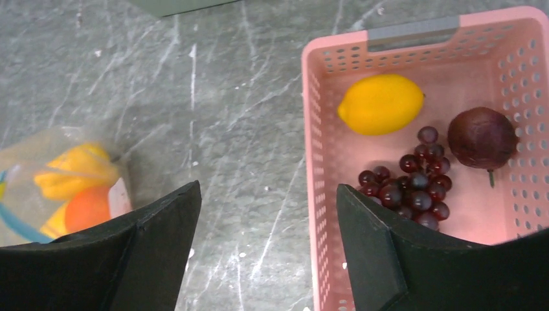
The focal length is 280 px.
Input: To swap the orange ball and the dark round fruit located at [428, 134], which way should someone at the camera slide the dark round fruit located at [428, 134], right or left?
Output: Left
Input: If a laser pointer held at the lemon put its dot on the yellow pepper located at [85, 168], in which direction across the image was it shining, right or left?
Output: Left
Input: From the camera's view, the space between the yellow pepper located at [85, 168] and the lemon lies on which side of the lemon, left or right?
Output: Left
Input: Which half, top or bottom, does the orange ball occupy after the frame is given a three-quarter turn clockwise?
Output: Bottom
